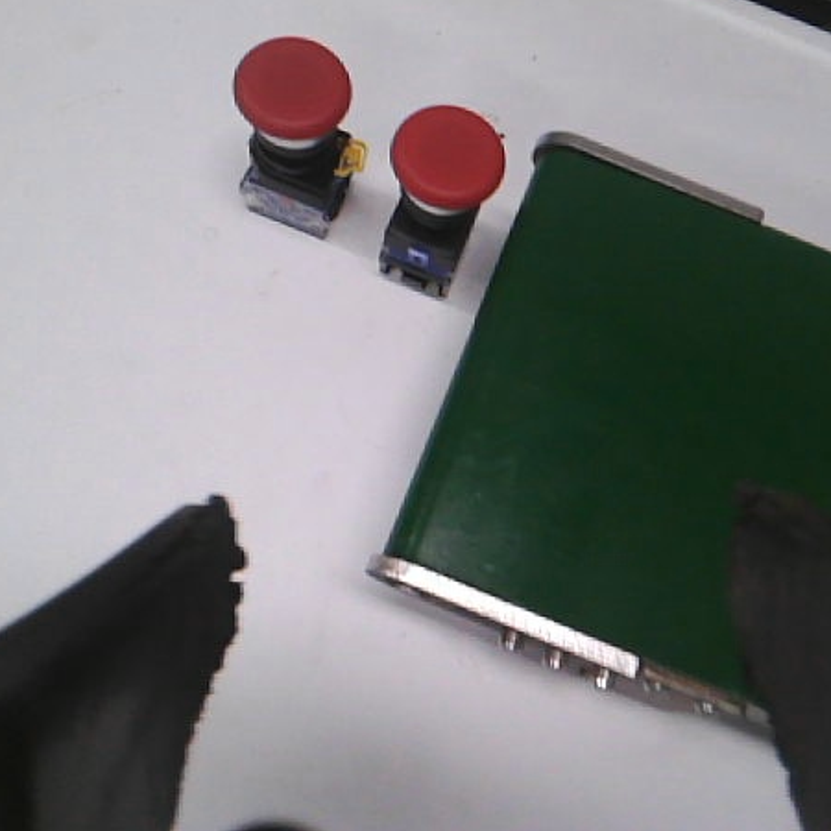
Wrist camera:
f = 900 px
To grasp the red button @ (292, 93), the gripper must open about 0.037 m.
